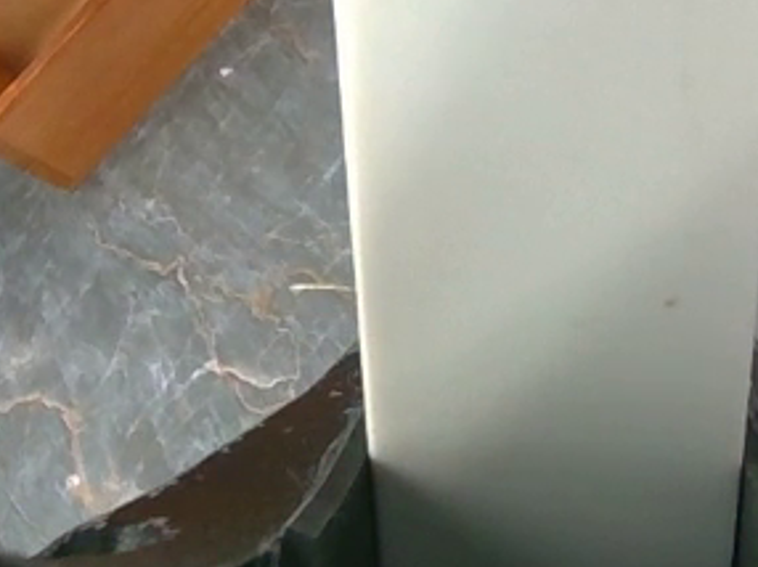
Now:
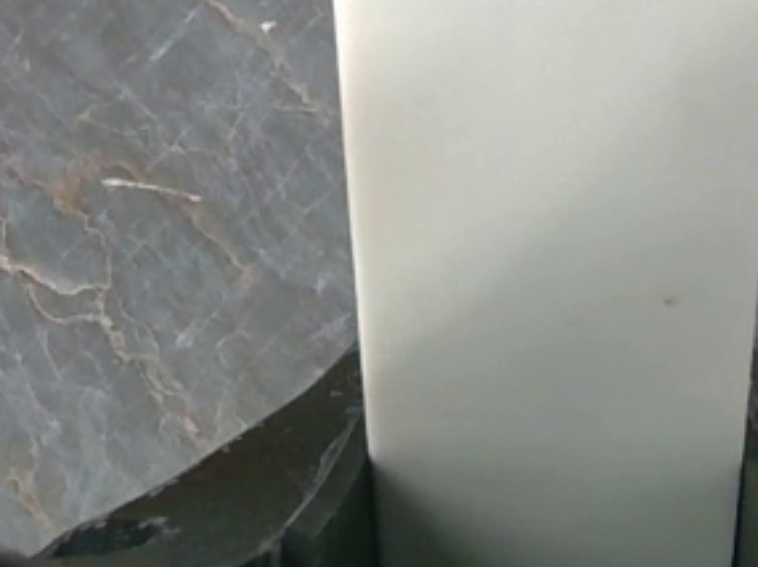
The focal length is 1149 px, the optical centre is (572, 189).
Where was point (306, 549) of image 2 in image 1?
on the gripper
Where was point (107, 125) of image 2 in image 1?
[292, 239]
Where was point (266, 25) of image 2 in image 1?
hidden
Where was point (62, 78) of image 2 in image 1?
[255, 205]
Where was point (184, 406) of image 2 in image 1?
hidden
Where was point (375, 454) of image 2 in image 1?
on the gripper
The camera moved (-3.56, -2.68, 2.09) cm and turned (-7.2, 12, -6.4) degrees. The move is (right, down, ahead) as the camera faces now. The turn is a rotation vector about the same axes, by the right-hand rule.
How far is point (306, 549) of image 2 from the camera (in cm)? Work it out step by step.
Same point in image 1: it moves with the camera, so can't triangulate
Estimated depth ≈ 7.4 cm
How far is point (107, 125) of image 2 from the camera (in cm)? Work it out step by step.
Same point in image 1: (292, 239)
Lens distortion: small
Without the rotation = (292, 239) rotated by (7.2, -12, 6.4) degrees = (22, 44)
Disparity in x = 22 - 107 = -85 px
Pixels from centre = 22 - 572 = -550 px
Depth = (focal length × move right - pixels from centre × move ahead) / disparity = (1149 × (-3.56) - (-550) × 2.09) / (-85) = (-4090.44 - (-1149.5)) / (-85) = -2940.94 / (-85) = 34.6 cm
